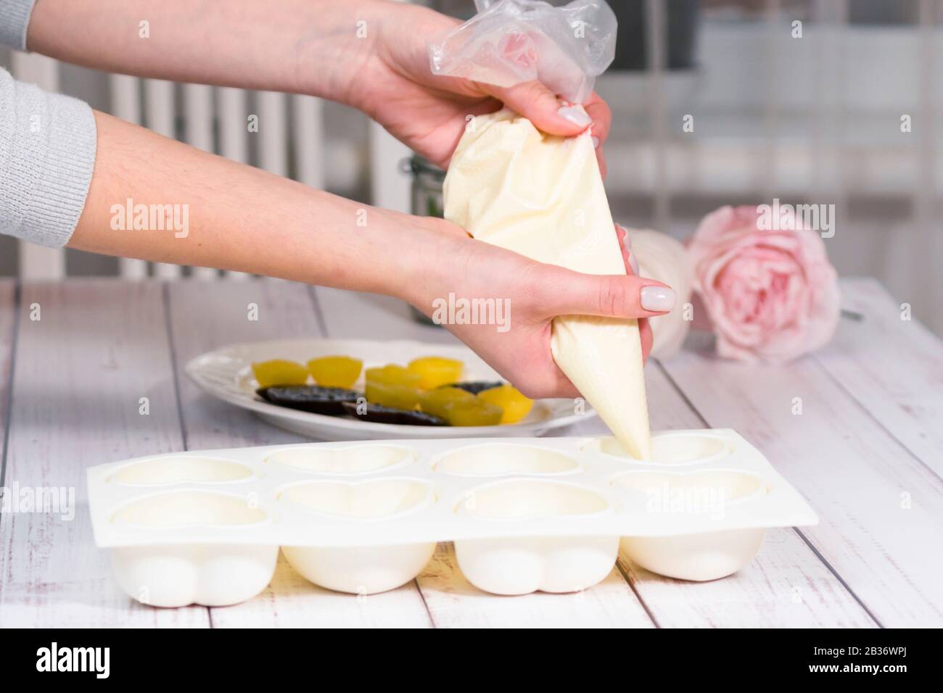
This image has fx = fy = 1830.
Could you work out the distance between the yellow candied fruit seen at (279,372) and the white plate seen at (323,427)?
A: 0.053 metres
B: 0.075 metres
Answer: B
What depth does the camera see the white silicone mold seen at (434,504) at?
A: 0.352 metres
B: 1.579 metres
C: 0.166 metres
D: 0.745 metres
Answer: D
Let me know the depth of the yellow candied fruit seen at (279,372).
A: 0.548 metres
B: 0.970 metres
Answer: B
From the camera's viewpoint, is the plastic pastry bag seen at (565,234) closer in than pixel (713,414)?
A: No
B: Yes
Answer: B
What is the distance between the camera and the white plate seen at (323,427)?
A: 0.905 metres
B: 4.268 metres
C: 1.966 metres
D: 9.266 metres
Answer: A
Please give distance of pixel (155,538) from the plastic pastry bag seen at (565,234).
A: 0.250 metres
B: 0.565 metres
C: 0.376 metres
Answer: A
Can you tell how far pixel (143,508) is from the camera?
A: 1.256 metres
B: 0.749 metres
Answer: B
